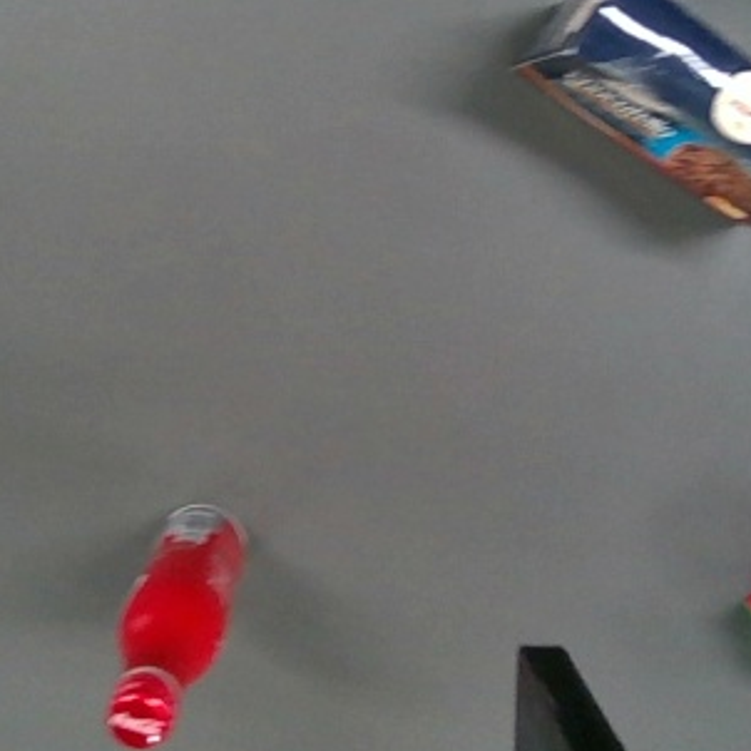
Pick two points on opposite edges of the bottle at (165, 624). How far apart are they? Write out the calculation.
Actual size ≈ 5.0 cm
Endpoints: (125, 605), (217, 649)
Size in the image = √((217 - 125)² + (649 - 605)²) = 102 px
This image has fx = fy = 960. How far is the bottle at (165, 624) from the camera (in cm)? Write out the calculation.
Distance = focal length · actual size / size in the image = 960 · 5.0 / 102 = 47.1 cm
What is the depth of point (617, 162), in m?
0.531
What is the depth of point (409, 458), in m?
0.567
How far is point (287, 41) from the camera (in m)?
0.525
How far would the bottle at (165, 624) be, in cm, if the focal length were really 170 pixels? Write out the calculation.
Distance = focal length · actual size / size in the image = 170 · 5.0 / 102 = 8.3 cm
